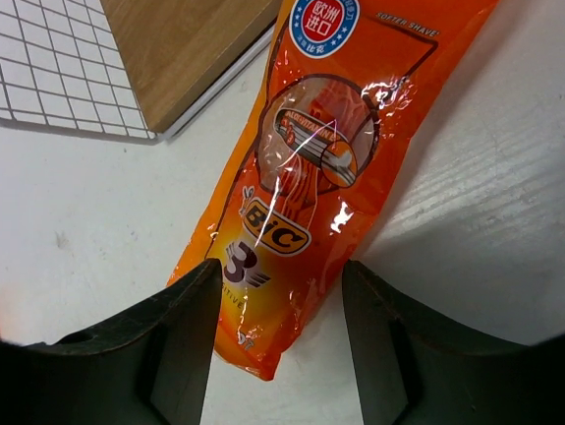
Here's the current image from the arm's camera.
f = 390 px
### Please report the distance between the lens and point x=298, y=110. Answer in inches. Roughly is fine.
5 inches

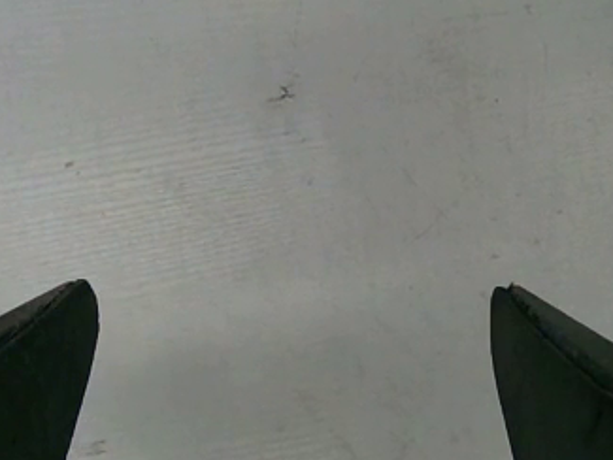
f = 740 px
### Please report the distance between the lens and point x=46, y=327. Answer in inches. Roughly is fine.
5 inches

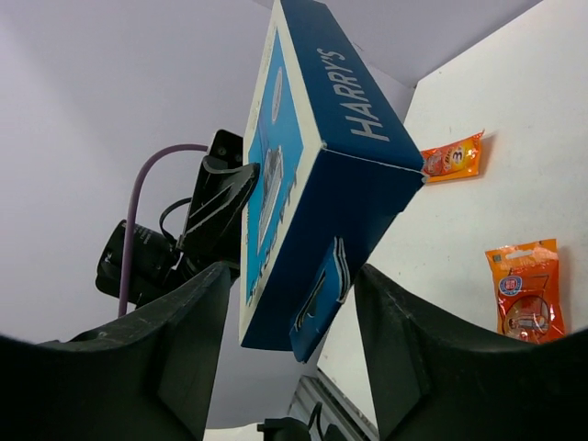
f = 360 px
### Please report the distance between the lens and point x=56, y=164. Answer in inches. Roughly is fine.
27 inches

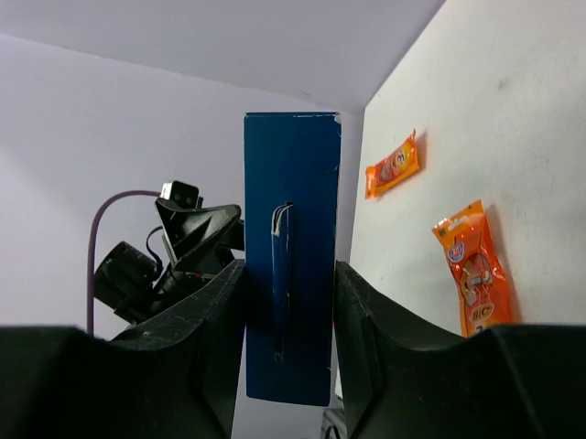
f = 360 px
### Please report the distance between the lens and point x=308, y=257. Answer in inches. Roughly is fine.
5 inches

